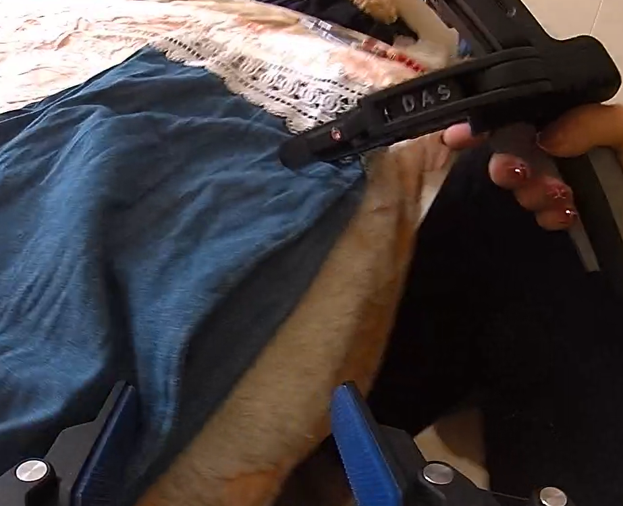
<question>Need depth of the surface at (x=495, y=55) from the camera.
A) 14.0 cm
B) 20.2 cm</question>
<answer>A</answer>
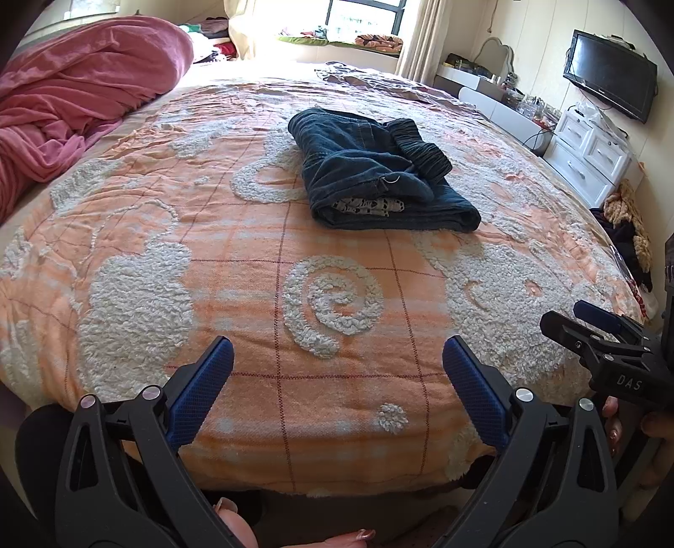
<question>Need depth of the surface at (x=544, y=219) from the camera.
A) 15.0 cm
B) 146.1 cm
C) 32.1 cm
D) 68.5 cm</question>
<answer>C</answer>
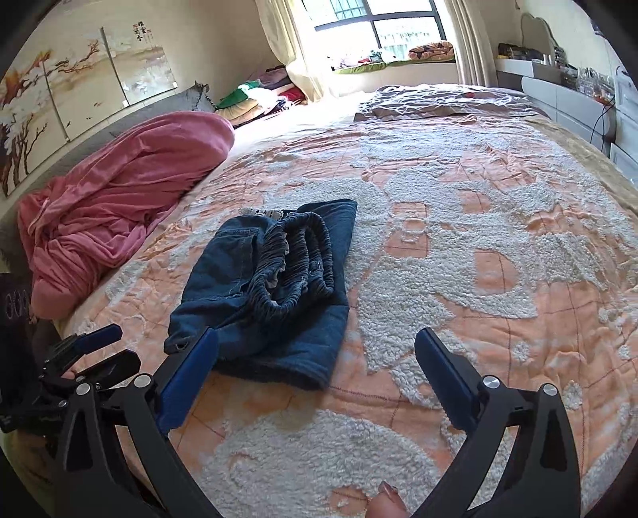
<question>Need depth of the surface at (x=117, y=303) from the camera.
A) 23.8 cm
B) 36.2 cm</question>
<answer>B</answer>
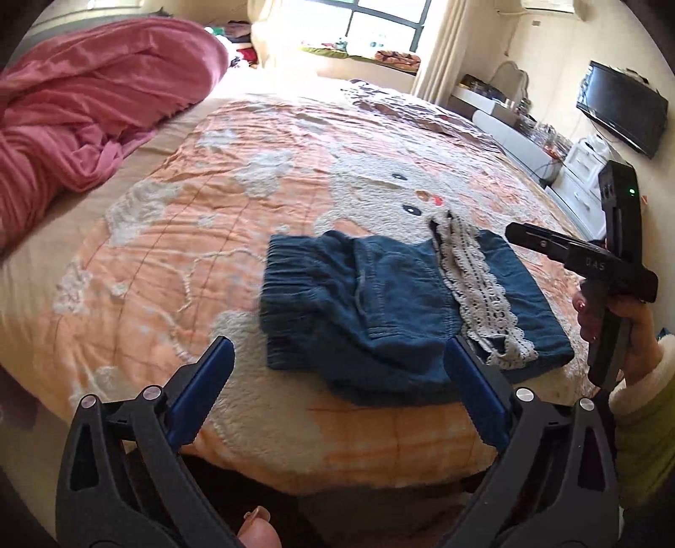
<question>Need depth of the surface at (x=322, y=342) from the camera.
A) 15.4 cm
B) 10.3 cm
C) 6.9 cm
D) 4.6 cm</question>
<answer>A</answer>
